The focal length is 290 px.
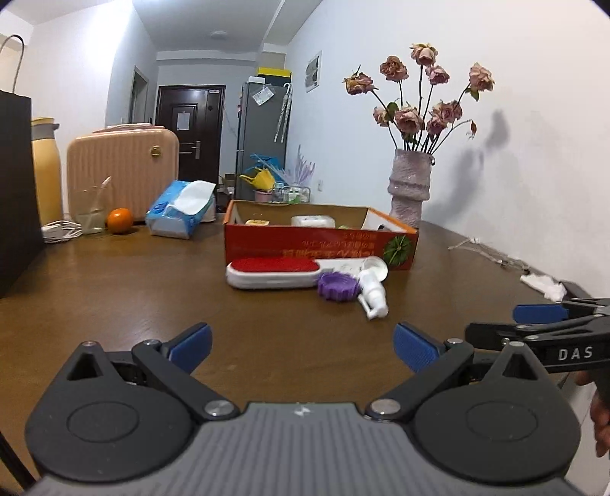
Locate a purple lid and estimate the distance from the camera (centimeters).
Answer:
(336,287), 36.1 centimeters

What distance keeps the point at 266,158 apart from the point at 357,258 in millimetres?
2638

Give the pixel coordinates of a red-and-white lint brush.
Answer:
[273, 271]

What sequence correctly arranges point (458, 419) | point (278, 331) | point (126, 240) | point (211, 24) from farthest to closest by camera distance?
1. point (211, 24)
2. point (126, 240)
3. point (278, 331)
4. point (458, 419)

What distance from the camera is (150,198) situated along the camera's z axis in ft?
1.997

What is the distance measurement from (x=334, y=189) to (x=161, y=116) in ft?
12.621

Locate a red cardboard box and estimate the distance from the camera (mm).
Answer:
(320, 246), 442 mm

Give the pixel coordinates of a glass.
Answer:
(91,210)

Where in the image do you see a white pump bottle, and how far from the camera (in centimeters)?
[372, 292], 34.4 centimeters

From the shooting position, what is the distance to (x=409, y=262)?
48.9cm

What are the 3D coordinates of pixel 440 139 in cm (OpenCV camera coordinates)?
(51.1, -43.1, 91.7)

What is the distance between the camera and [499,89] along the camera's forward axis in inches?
24.31

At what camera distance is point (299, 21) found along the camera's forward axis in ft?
7.926

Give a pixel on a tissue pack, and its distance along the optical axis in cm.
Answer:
[179, 208], 51.0 cm

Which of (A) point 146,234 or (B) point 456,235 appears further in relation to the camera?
(B) point 456,235

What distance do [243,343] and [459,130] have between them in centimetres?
97.2

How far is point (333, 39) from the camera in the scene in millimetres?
1779

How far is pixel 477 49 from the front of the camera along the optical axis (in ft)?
2.114

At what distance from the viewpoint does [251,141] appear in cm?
300.5

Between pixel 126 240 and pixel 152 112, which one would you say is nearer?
pixel 126 240

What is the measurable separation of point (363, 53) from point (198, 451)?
187.5cm

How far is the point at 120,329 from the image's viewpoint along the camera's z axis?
0.814ft

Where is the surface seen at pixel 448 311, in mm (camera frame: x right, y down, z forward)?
(201, 80, 353)
